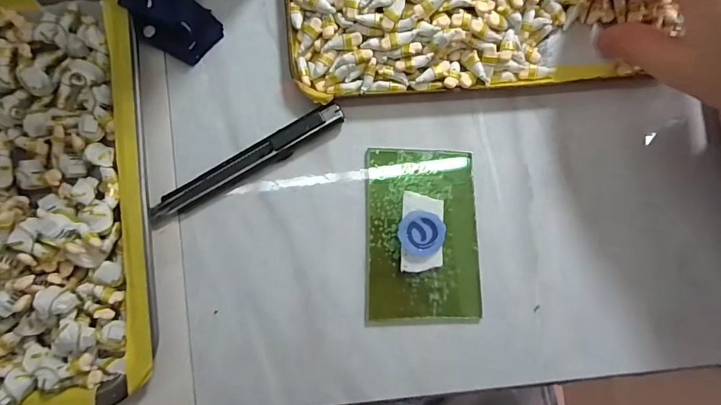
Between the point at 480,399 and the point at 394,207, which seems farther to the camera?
the point at 480,399

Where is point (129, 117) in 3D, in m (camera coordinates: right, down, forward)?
(-0.137, -0.050, 0.239)

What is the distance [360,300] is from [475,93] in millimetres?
147

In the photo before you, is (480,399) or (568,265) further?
(480,399)

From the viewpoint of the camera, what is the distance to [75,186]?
0.795 ft

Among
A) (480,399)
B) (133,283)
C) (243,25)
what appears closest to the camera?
(133,283)

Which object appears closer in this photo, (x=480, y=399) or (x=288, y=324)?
(x=288, y=324)

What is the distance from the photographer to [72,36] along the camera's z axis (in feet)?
0.819

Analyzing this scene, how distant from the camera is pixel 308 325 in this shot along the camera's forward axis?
249 millimetres

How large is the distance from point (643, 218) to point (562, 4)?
0.457ft

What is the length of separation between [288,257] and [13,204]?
15.7cm

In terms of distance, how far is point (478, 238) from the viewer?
0.245 meters

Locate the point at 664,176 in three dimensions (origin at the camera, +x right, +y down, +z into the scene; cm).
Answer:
(18.7, -1.6, 24.8)

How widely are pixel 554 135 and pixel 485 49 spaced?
6.8cm

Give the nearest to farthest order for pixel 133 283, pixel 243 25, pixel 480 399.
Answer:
pixel 133 283
pixel 243 25
pixel 480 399

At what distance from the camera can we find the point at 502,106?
25.2cm

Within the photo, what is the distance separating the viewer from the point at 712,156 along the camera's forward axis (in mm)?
245

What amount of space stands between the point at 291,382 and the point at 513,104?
219 mm

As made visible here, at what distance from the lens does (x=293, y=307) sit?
251mm

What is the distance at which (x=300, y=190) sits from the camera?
0.837ft

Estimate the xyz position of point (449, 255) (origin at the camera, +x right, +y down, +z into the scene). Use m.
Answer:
(0.054, 0.033, 0.247)

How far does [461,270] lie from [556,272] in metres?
0.058

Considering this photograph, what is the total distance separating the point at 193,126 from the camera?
26.0 centimetres
